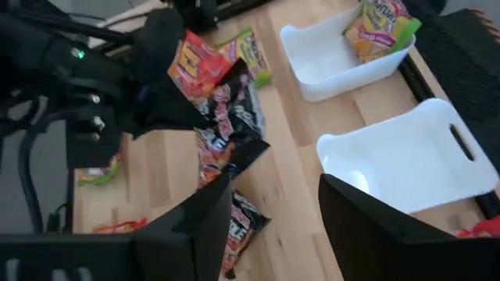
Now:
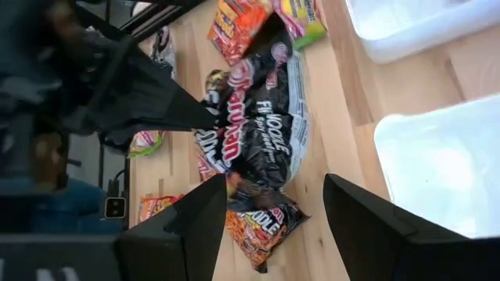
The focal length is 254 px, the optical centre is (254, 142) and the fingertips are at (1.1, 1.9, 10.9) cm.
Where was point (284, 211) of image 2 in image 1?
[249, 216]
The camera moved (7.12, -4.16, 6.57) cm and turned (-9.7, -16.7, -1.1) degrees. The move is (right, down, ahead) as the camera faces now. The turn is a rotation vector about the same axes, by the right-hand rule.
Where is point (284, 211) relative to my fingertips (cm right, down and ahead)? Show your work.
Same point in image 1: (249, 216)
Lens distortion: small
Without the rotation = (249, 216) rotated by (9.7, 16.7, 1.1) degrees = (323, 173)
Parallax in x = 323 - 284 = 39 px
Pixels from centre = 323 - 254 = 69 px
Depth = (focal length × move right - pixels from centre × move ahead) / parallax = (254 × 7.12 - 69 × 6.57) / 39 = (1808.48 - 453.33) / 39 = 1355.15 / 39 = 34.7 cm
Right of the camera = (x - centre x) × depth / focal length = (284 - 254) × 34.7 / 254 = 4.1 cm
Down from the camera = (y - centre y) × depth / focal length = (211 - 142) × 34.7 / 254 = 9.4 cm
From the fingertips = (right, down, depth) - fingertips = (4.1, 9.4, 34.7) - (1.1, 1.9, 10.9) = (3.0, 7.5, 23.8) cm
Between the fingers? no
